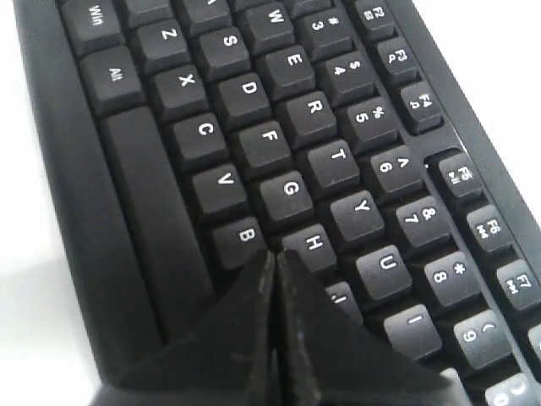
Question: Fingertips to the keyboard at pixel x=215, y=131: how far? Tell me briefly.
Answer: I'd put it at 2.3 inches.

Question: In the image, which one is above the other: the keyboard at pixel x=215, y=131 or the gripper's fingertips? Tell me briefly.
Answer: The keyboard at pixel x=215, y=131 appears above the gripper's fingertips in the image.

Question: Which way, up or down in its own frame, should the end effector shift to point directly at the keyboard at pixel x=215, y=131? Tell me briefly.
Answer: It's up in the gripper's frame.

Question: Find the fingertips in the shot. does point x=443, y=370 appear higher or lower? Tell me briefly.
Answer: In the shot, point x=443, y=370 appears lower than the fingertips.

